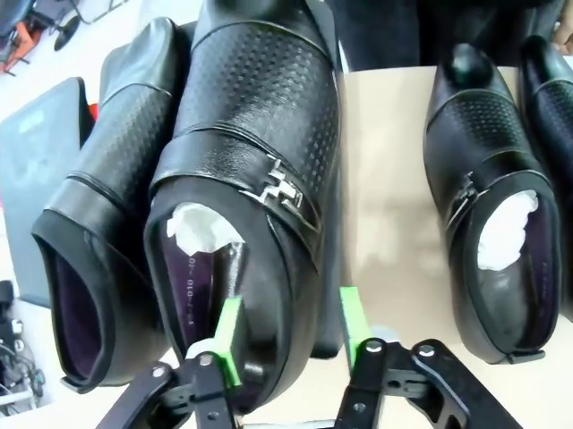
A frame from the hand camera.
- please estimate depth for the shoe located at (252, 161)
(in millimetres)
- Roughly 129 mm
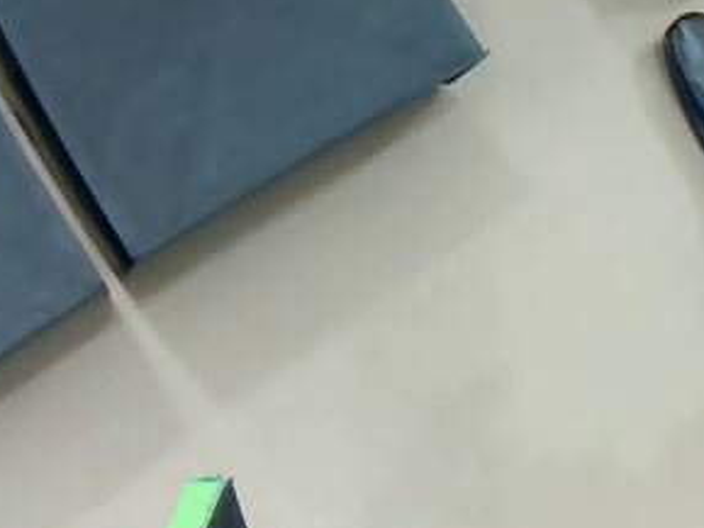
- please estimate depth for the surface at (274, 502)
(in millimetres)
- Roughly 420 mm
